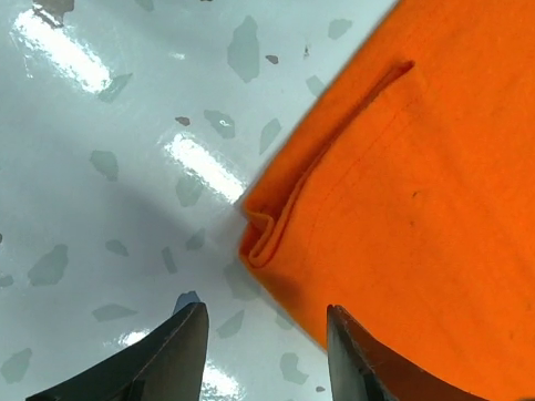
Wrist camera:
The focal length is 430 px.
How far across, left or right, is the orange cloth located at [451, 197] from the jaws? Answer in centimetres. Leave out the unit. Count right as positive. 8.7
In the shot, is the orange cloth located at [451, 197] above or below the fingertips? above
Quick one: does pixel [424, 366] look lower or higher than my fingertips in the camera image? lower
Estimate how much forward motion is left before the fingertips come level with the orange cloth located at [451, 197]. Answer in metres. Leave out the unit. 0.075
